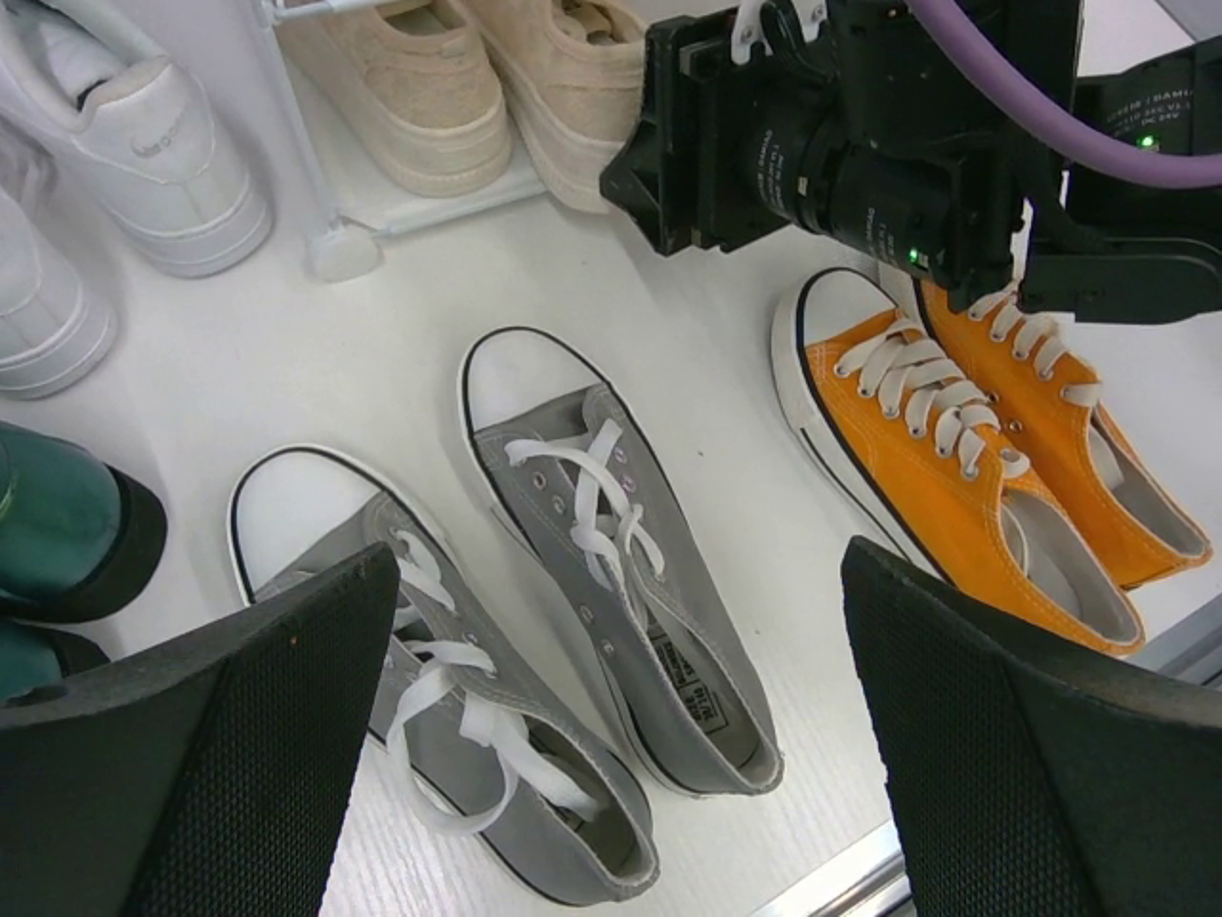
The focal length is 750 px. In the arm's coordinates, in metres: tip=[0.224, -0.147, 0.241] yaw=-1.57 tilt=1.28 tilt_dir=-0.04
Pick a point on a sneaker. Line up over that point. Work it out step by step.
Sneaker: at (503, 765)
Spot straight below the gripper: (561, 686)
Error right in the picture: about -0.024 m
Error up in the picture: about -0.036 m
Picture right, in the arm's axes = (cos(yaw), sin(yaw)) = (cos(-1.57), sin(-1.57)) = (0.001, -1.000)
Picture up, in the arm's axes = (-sin(yaw), cos(yaw)) = (1.000, 0.001)
Move = error right * picture right + error up * picture up = -0.024 * (0.001, -1.000) + (-0.036) * (1.000, 0.001) = (-0.036, 0.024) m
Goal = tip + move = (0.224, -0.147) + (-0.036, 0.024) = (0.188, -0.123) m
Distance to move = sqrt((-0.036)^2 + 0.024^2) = 0.043 m
Lined up before the move (within 0.02 m)? 0.043 >= 0.02, so no
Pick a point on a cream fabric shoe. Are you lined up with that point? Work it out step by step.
Cream fabric shoe: at (405, 71)
Spot straight below the gripper: (561, 686)
Error right in the picture: about -0.092 m
Error up in the picture: about 0.289 m
Picture right, in the arm's axes = (cos(yaw), sin(yaw)) = (cos(-1.57), sin(-1.57)) = (0.001, -1.000)
Picture up, in the arm's axes = (-sin(yaw), cos(yaw)) = (1.000, 0.001)
Move = error right * picture right + error up * picture up = -0.092 * (0.001, -1.000) + 0.289 * (1.000, 0.001) = (0.289, 0.092) m
Goal = tip + move = (0.224, -0.147) + (0.289, 0.092) = (0.513, -0.055) m
Distance to move = sqrt(0.289^2 + 0.092^2) = 0.303 m
Lined up (within 0.02 m)? 0.303 >= 0.02, so no
